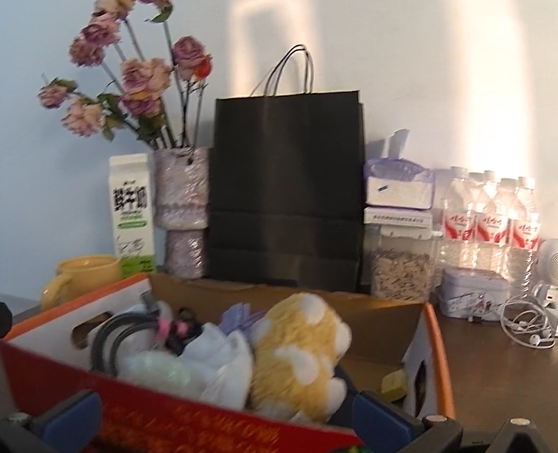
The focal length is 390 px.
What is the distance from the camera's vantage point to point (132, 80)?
1.845ft

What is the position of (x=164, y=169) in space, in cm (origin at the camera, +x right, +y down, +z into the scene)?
(-20.1, -10.8, 66.9)

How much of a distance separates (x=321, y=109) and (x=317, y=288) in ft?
0.94

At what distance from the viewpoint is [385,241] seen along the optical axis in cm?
57.1

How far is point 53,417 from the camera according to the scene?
7.9cm

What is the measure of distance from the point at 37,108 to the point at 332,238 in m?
0.90

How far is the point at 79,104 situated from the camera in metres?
0.59

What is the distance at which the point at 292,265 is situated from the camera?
2.080 feet

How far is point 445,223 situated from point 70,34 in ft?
3.32

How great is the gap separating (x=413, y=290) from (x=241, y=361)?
1.330 feet

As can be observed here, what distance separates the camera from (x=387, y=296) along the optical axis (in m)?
0.58

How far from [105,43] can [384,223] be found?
1.732ft

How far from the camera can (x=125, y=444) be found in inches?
8.21

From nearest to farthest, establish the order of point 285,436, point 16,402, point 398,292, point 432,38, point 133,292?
point 285,436 → point 16,402 → point 133,292 → point 398,292 → point 432,38

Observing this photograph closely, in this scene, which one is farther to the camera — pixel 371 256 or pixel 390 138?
pixel 390 138

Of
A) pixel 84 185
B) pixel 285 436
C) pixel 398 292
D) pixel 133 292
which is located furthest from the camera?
pixel 84 185

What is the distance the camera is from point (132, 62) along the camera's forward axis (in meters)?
0.56

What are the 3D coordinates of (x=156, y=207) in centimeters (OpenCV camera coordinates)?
(-22.3, -3.9, 68.5)

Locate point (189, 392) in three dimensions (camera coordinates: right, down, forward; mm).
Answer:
(-55, 102, 218)

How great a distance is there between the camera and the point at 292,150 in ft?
2.04

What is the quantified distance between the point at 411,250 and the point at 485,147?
0.26 metres

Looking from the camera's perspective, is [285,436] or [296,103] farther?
[296,103]

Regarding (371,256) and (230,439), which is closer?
(230,439)
